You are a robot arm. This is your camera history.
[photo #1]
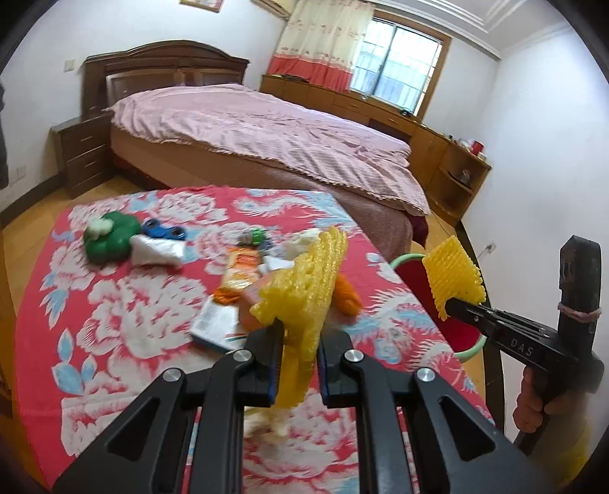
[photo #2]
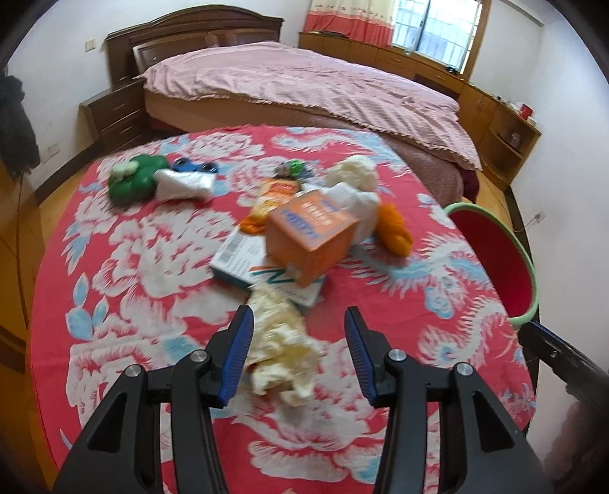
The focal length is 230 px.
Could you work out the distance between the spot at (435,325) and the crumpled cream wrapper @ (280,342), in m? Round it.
Around 0.15 metres
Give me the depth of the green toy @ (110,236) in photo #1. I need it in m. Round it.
Around 0.22 metres
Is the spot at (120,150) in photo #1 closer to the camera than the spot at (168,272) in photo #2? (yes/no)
No
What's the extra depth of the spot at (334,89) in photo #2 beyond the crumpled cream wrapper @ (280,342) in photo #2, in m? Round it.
Around 0.62 metres
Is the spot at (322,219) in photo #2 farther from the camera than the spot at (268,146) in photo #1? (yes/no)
No
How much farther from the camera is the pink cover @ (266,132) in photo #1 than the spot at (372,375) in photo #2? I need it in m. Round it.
0.86 metres
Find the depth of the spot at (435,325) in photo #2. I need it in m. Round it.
Around 0.19 metres
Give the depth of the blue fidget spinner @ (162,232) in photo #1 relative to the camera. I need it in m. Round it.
Around 0.28 metres
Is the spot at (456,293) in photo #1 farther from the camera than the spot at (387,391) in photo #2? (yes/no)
Yes
